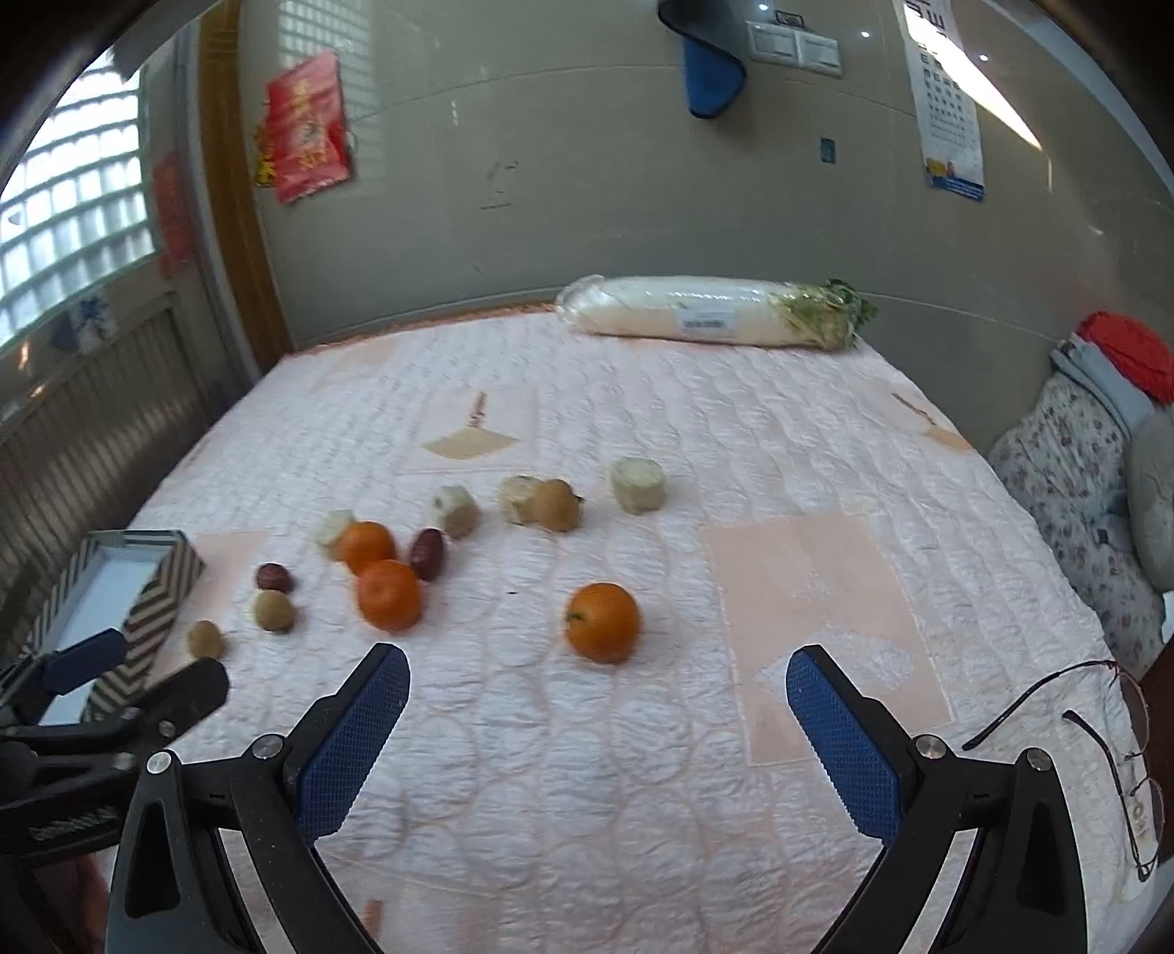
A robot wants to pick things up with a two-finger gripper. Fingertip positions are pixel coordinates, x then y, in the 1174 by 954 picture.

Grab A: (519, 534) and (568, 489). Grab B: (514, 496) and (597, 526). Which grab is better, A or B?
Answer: A

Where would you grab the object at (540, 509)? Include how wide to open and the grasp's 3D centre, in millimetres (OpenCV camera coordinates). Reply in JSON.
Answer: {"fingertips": [[528, 470], [552, 549]], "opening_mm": 72, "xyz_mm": [-28, -9, 253]}

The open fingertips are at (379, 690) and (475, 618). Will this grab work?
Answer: No

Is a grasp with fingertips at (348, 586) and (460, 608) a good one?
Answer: Yes

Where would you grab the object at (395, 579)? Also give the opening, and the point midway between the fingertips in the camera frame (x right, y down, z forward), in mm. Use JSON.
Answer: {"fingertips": [[351, 637], [440, 577]], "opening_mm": 56, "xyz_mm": [-95, 42, 205]}

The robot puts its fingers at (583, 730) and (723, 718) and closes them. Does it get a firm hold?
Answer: No

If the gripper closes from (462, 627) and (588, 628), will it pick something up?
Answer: No

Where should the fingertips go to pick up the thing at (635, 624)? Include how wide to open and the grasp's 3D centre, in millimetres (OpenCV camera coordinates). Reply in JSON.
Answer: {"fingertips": [[542, 640], [666, 627]], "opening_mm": 53, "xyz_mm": [6, 48, 187]}

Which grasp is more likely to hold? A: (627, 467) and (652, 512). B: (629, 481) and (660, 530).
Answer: A

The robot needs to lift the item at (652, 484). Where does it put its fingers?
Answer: [[591, 489], [682, 488]]

